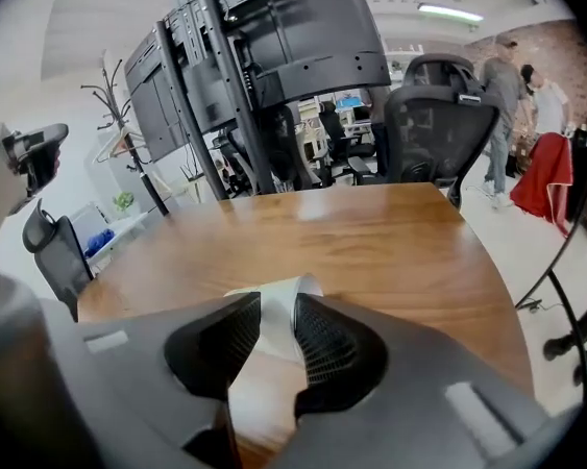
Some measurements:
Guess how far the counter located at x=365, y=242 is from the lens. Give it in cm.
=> 22.6 cm.
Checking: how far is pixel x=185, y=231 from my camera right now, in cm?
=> 40.3 cm.
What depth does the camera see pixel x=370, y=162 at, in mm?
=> 1917 mm.
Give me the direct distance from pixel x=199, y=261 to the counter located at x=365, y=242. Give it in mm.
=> 301 mm.
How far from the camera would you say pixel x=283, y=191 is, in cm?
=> 60.9 cm.
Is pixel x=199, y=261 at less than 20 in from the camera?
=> Yes.
